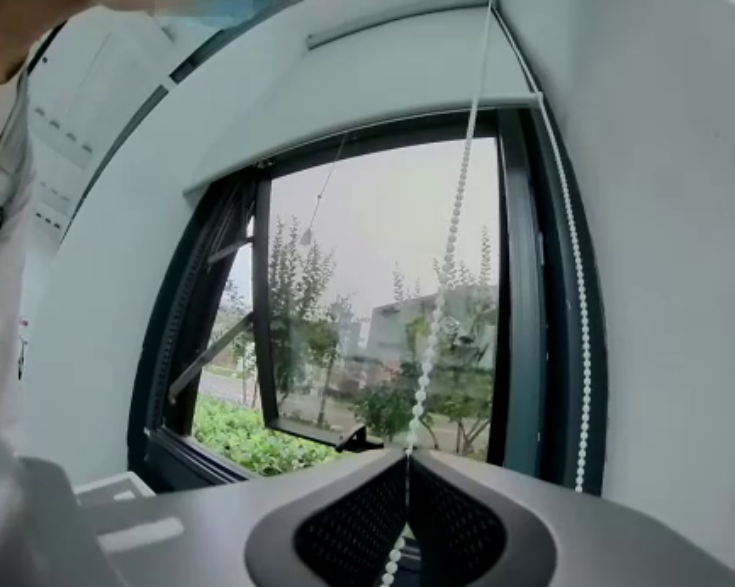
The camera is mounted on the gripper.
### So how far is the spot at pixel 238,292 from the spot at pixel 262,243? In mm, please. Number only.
150

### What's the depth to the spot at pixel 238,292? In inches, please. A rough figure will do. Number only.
28

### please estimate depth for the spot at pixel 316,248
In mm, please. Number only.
653

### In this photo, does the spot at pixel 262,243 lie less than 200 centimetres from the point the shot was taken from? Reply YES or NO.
YES

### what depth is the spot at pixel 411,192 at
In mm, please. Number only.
555

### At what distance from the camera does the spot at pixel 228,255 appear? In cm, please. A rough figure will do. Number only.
66

